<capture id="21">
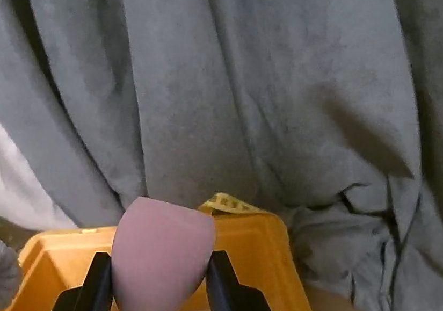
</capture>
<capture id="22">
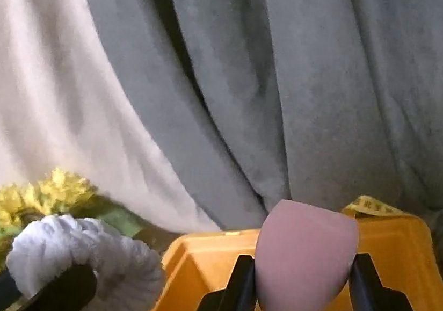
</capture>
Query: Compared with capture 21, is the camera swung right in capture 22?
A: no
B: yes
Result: A
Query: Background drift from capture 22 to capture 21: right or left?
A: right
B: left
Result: B
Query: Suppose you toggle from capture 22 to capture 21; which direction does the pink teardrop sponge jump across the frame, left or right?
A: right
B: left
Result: B
